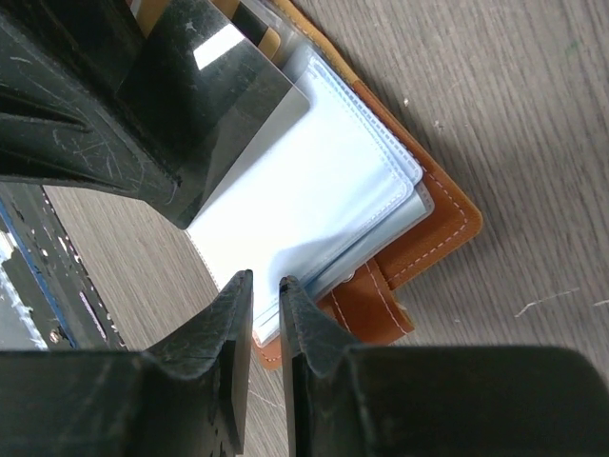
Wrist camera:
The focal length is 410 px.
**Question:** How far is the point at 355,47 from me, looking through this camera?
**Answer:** About 134 millimetres.

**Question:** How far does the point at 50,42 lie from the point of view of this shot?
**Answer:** About 101 millimetres.

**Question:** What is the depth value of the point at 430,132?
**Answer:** About 133 millimetres.

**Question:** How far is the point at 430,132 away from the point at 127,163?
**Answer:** About 96 millimetres.

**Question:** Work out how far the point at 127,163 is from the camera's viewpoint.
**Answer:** About 126 millimetres.

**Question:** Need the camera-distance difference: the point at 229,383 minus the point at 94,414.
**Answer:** About 49 millimetres.

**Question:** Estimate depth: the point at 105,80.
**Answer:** About 121 millimetres.

